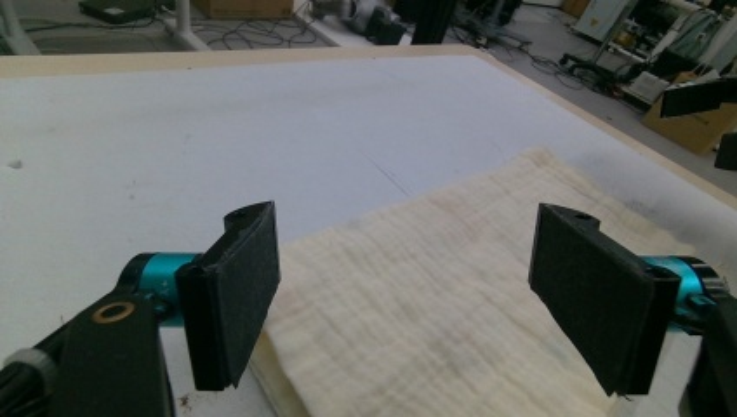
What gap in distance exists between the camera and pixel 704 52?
281.5 cm

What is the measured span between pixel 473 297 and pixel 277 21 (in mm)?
2456

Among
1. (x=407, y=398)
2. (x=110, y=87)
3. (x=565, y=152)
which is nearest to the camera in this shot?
(x=407, y=398)

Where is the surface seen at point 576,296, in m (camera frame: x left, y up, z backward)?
(-0.047, -0.020, -0.084)

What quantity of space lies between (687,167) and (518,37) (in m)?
1.820

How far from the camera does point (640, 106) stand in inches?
114.58

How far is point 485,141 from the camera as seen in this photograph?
1.124 feet

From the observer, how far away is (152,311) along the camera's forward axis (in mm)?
62

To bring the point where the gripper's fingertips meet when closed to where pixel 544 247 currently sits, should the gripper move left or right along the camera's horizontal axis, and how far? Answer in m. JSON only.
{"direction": "right", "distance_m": 0.036}

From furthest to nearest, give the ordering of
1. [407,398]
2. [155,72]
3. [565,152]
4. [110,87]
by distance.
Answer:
[565,152] → [155,72] → [110,87] → [407,398]

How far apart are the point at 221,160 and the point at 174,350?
12.3 centimetres

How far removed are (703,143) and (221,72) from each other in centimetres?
317.2

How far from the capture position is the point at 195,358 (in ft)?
0.218

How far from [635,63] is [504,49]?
1.132 m

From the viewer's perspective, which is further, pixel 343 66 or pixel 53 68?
pixel 343 66

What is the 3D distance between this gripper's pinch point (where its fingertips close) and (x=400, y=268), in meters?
0.095

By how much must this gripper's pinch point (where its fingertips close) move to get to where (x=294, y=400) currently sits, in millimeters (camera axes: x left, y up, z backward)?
(38, -66, -29)

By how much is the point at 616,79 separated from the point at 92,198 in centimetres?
372.9

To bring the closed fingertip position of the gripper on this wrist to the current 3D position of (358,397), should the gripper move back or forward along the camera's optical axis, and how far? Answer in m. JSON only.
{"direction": "forward", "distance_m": 0.036}

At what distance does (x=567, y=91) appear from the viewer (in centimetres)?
279.6

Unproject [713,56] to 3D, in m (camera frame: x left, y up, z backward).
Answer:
(-2.567, 1.134, -2.795)

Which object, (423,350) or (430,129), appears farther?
(430,129)

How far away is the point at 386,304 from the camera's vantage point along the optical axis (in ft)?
0.608

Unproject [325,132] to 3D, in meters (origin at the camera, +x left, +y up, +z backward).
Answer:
(0.032, 0.057, -0.286)

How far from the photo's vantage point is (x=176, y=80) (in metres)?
0.287

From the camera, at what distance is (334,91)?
13.38 inches
